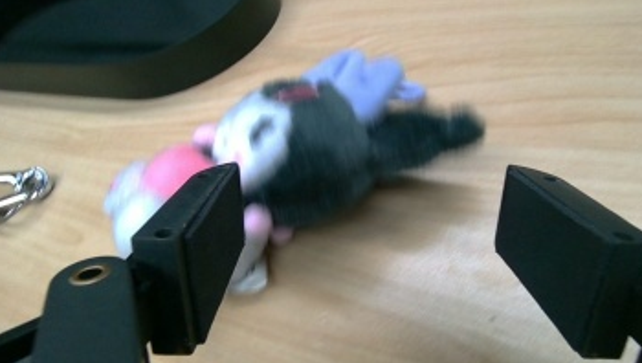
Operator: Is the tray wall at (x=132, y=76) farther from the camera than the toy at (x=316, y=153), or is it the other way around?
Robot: the tray wall
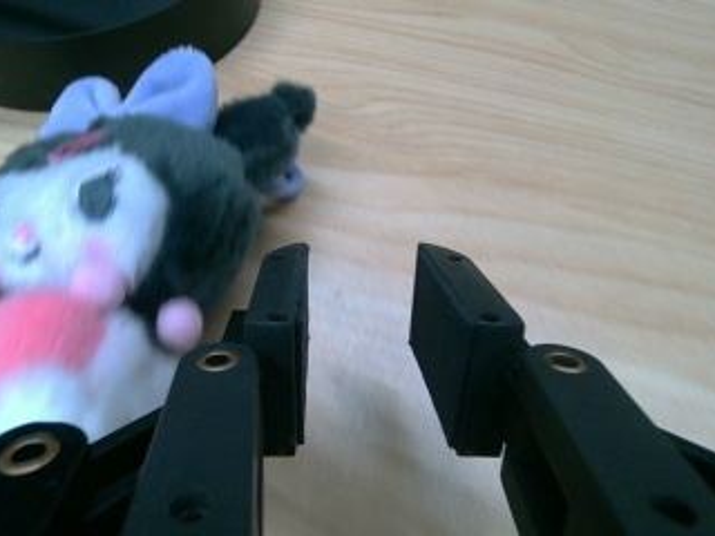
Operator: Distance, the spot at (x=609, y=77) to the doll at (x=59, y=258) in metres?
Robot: ~0.210 m
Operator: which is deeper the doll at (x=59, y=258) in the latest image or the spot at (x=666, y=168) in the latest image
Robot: the spot at (x=666, y=168) in the latest image
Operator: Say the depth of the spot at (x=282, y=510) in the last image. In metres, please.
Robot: ~0.110 m
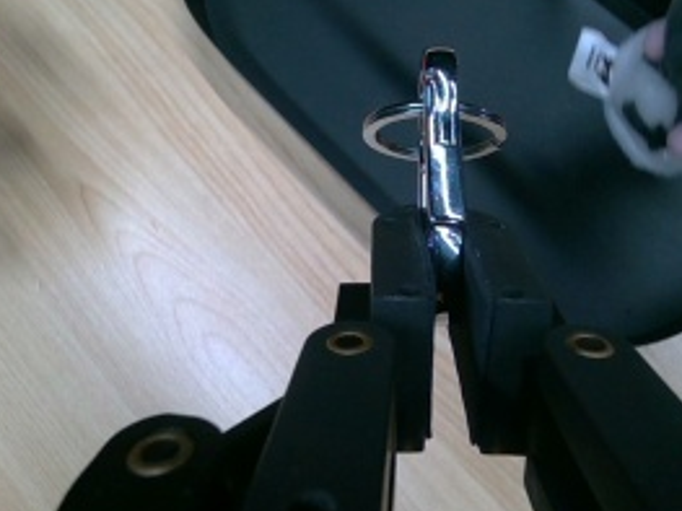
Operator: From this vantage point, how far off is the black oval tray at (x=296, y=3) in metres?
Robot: ~0.269 m
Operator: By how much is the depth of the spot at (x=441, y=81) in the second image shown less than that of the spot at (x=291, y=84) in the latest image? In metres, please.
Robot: 0.068 m
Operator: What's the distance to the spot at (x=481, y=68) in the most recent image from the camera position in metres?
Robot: ~0.248 m
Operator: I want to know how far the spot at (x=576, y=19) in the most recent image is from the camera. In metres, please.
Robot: ~0.242 m
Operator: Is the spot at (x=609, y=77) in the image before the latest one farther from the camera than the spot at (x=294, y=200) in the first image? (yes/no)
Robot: yes
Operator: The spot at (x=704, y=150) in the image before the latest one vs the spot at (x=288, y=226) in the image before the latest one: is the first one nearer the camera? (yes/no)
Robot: no
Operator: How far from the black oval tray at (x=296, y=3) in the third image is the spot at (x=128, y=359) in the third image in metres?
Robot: ~0.182 m
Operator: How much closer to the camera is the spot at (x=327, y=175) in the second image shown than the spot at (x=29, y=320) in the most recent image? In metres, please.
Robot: 0.107 m
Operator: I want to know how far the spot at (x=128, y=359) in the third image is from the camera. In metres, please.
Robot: ~0.262 m
